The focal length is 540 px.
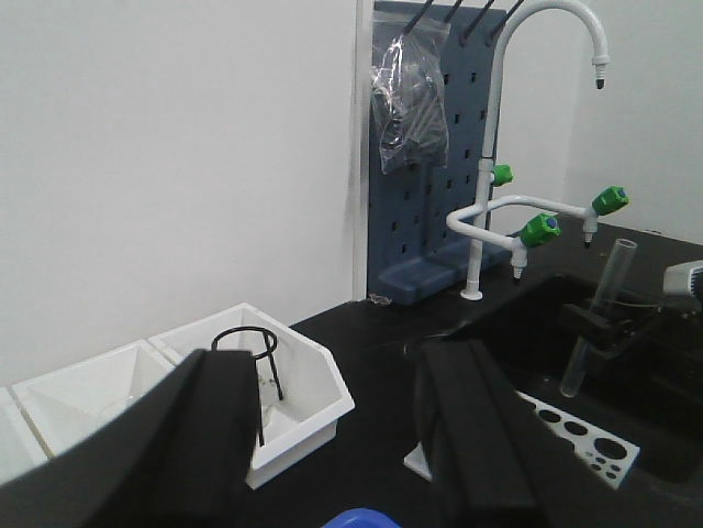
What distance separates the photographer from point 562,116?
5.036 feet

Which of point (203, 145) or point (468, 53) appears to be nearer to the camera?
point (203, 145)

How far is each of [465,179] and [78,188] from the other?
80.0cm

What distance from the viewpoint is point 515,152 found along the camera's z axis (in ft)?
4.624

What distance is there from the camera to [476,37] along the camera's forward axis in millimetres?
1094

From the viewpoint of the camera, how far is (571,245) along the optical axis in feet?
4.537

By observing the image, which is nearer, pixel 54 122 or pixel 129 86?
pixel 54 122

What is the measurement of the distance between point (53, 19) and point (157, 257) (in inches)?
12.54

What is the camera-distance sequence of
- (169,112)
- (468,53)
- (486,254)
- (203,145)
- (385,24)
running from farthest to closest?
(486,254) → (468,53) → (385,24) → (203,145) → (169,112)

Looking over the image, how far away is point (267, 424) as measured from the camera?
715mm

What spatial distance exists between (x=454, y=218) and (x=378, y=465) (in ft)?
1.499

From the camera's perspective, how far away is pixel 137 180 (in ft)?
2.343

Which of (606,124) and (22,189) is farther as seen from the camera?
(606,124)

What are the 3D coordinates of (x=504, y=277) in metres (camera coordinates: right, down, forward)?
(0.347, 0.071, 1.179)

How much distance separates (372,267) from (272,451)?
1.689ft

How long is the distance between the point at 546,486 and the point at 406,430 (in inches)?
26.80

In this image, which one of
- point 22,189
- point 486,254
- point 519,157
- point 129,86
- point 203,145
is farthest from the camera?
point 519,157

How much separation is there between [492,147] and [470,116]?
0.190m

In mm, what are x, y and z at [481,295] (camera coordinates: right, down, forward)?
(276, 102, 1096)

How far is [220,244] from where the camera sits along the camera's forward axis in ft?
2.717

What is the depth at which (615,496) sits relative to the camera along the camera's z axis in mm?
73

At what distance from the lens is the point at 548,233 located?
2.638 ft

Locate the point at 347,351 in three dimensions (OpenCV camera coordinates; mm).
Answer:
(6, 176, 896)
